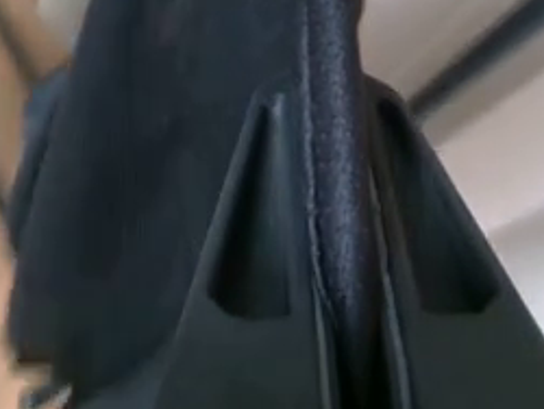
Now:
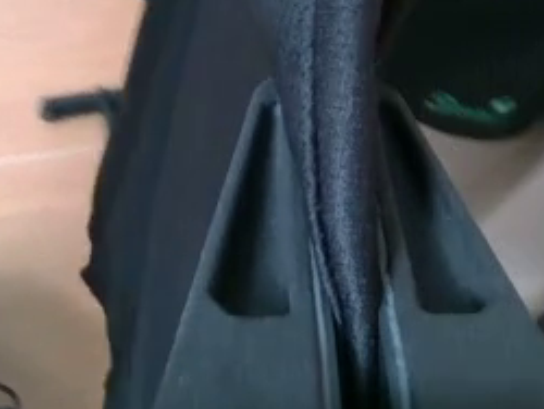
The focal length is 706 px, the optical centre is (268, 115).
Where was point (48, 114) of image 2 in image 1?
out of view
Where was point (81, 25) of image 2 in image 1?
out of view
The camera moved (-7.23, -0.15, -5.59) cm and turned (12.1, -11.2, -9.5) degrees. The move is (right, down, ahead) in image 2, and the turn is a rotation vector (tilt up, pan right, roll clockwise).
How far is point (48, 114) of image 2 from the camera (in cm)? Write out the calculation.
Same point in image 1: out of view, so can't triangulate
Depth ≈ 124.1 cm
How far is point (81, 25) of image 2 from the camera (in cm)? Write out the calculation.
Same point in image 1: out of view, so can't triangulate
Depth ≈ 136.5 cm
